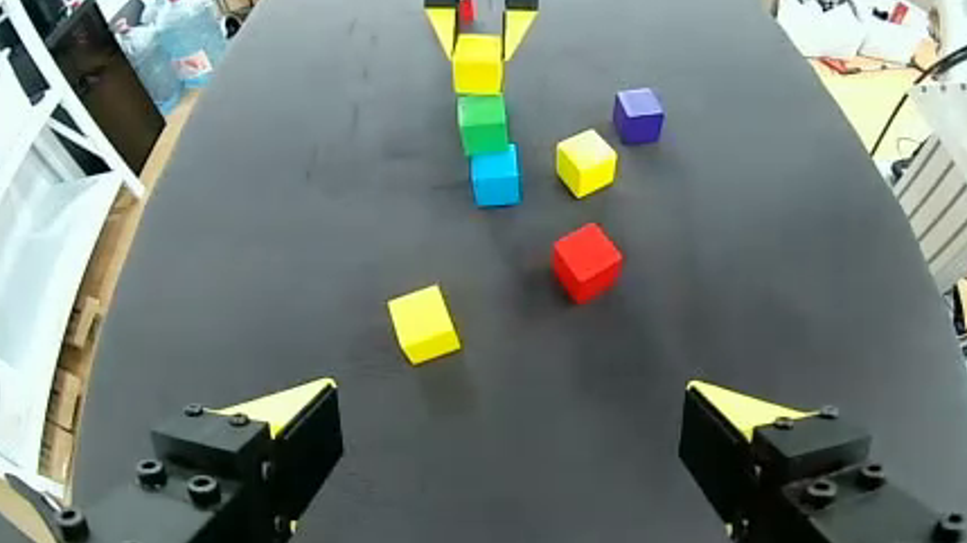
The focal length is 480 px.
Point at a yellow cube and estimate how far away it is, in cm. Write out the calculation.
Position in the image: (420, 312)
Opposite edges: (411, 294), (435, 358)
Apparent span = √((435 - 411)² + (358 - 294)²) = 68 px
True span ≈ 3.8 cm
Distance from the camera = focal length × true span / apparent span = 480 × 3.8 / 68 = 26.8 cm
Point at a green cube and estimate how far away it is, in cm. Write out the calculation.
Position in the image: (478, 113)
Opposite edges: (480, 96), (485, 152)
Apparent span = √((485 - 480)² + (152 - 96)²) = 56 px
True span ≈ 3.8 cm
Distance from the camera = focal length × true span / apparent span = 480 × 3.8 / 56 = 32.6 cm
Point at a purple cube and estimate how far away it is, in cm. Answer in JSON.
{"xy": [634, 113], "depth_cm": 33.9}
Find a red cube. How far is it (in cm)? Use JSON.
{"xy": [584, 255], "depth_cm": 27.0}
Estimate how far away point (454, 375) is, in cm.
26.2
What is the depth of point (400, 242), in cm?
31.9
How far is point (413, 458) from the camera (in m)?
0.233
